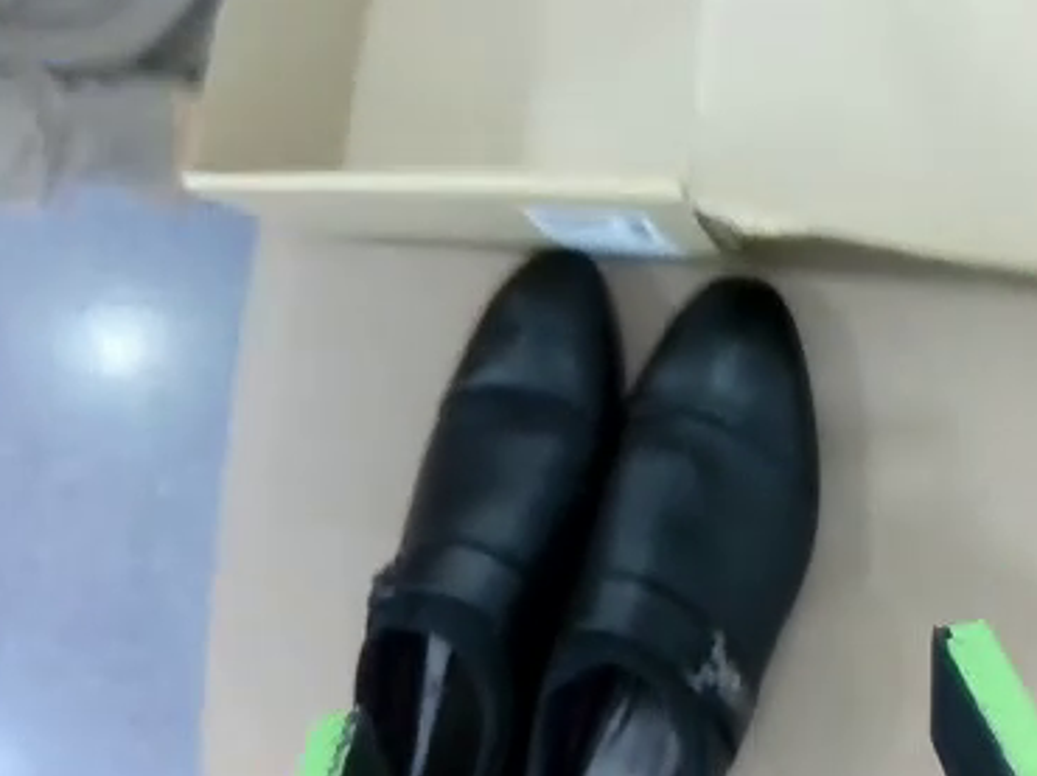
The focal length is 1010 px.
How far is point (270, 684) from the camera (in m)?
0.505
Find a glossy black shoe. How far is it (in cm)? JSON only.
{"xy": [472, 600], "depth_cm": 37.8}
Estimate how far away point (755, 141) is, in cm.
33.9
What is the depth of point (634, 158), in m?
0.458
